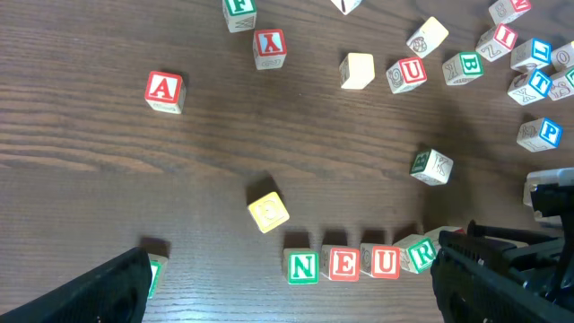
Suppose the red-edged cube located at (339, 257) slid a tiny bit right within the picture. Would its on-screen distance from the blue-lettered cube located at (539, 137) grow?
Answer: No
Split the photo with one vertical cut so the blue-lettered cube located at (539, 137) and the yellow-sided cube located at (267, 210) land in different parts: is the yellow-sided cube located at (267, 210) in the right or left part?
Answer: Left
